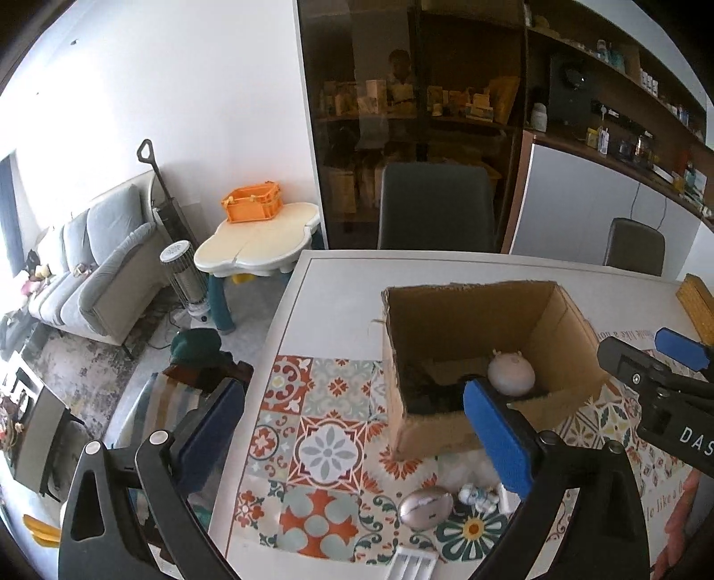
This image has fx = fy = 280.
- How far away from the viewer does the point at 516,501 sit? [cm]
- I'd estimate 20.9 centimeters.
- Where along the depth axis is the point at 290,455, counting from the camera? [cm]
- Around 30.8 centimeters.
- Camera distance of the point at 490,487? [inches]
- Depth: 9.9 inches.
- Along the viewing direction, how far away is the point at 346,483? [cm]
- 27.9 centimeters from the camera.
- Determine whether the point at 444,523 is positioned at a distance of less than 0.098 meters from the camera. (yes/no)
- No
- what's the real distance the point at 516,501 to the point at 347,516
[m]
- My estimate is 0.197 meters.
